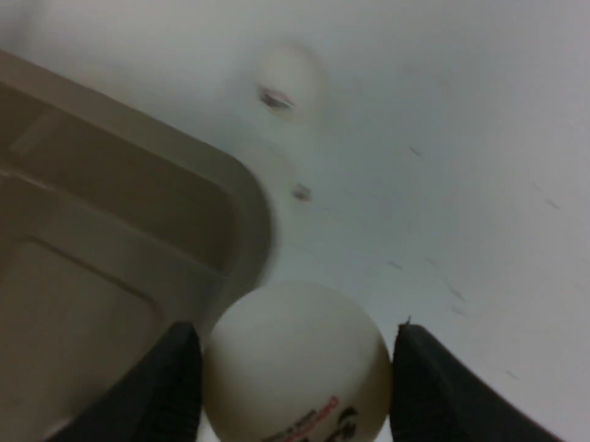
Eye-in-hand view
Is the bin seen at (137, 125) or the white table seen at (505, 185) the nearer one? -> The bin
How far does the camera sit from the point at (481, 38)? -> Approx. 32.6 cm
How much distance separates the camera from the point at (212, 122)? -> Approx. 32.2 cm
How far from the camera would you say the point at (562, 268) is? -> Approx. 28.6 cm
